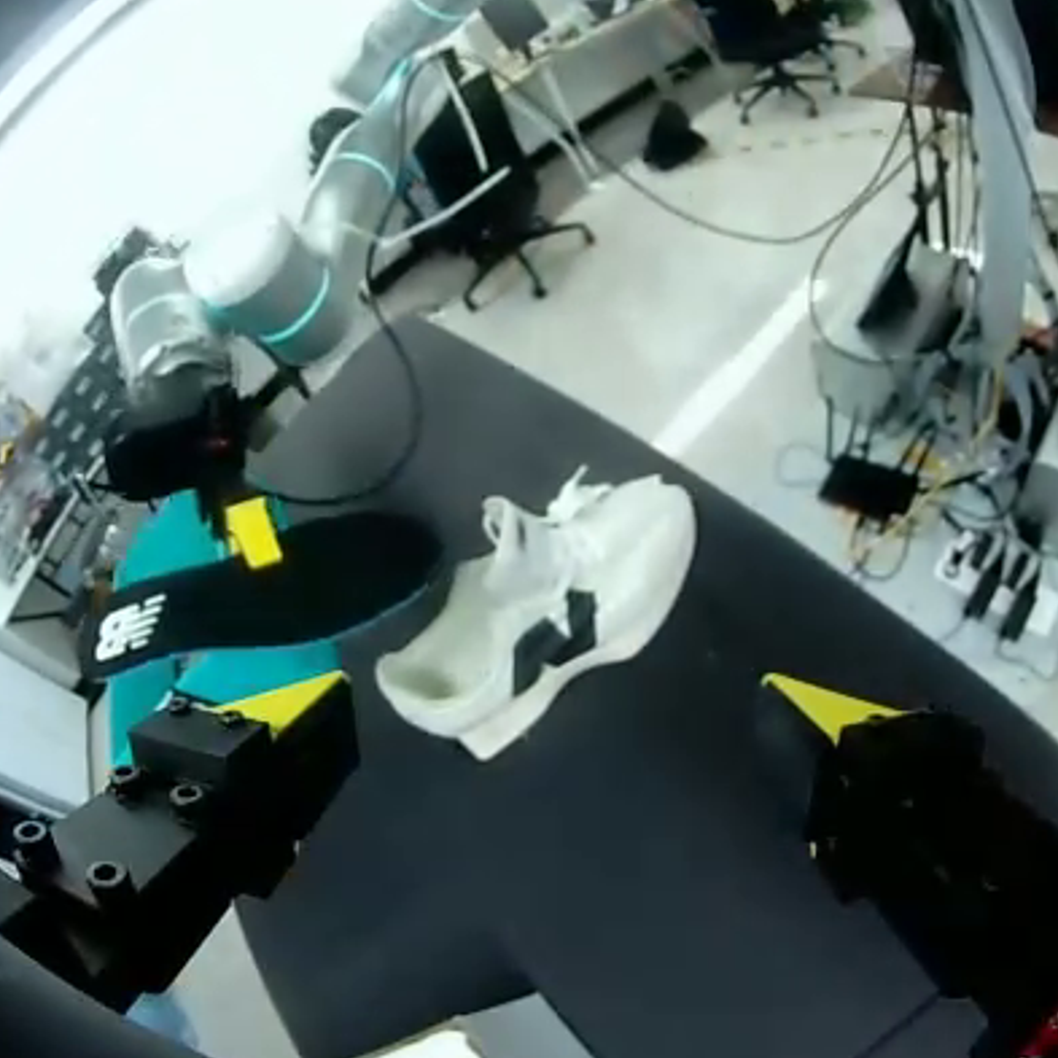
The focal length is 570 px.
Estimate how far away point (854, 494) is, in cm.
107.1
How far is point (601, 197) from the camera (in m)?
2.73
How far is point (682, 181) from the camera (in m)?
2.48
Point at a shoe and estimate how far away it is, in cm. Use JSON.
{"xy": [537, 612], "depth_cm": 39.9}
